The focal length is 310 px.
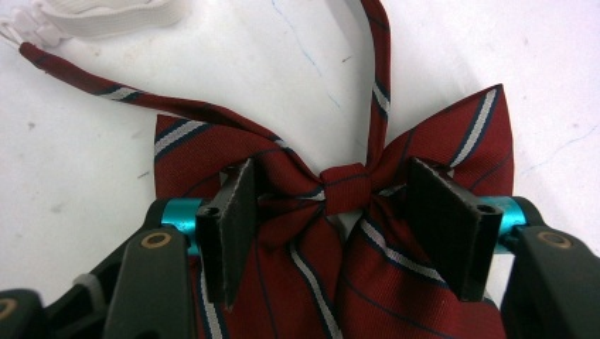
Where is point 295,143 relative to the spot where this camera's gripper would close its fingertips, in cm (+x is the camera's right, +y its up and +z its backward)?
(-1.1, 1.6, -0.6)

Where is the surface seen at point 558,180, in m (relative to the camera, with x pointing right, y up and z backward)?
(0.105, -0.005, -0.124)

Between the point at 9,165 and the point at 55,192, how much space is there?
0.063ft

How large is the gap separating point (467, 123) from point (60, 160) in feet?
0.482

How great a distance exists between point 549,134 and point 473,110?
0.156 ft

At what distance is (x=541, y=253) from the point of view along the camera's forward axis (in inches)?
2.29

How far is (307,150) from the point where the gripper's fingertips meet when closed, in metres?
0.016

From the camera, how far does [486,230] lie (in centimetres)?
6.5

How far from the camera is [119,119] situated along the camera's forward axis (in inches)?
4.53

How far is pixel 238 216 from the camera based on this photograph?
73 millimetres

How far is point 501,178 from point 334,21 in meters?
0.085

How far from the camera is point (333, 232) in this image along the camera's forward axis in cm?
10.6

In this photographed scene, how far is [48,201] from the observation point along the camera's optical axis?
0.366 feet

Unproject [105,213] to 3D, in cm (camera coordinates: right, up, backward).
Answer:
(-7.2, -1.7, -11.3)

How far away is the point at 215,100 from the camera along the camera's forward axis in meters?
0.118

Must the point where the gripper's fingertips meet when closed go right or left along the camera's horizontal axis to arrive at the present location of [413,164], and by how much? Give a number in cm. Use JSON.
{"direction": "right", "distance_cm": 2.5}

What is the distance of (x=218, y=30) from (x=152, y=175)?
0.202 feet

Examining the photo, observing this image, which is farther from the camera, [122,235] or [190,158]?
[122,235]

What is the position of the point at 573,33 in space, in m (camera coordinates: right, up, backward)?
(0.115, 0.057, -0.128)

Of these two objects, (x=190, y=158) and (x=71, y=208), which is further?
(x=71, y=208)

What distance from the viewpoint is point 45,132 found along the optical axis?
0.113 metres

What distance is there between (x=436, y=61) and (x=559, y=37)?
5.5 centimetres

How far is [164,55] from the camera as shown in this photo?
0.386 ft

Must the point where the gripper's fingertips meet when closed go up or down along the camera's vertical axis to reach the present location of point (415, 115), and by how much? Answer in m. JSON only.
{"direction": "up", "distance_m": 0.028}
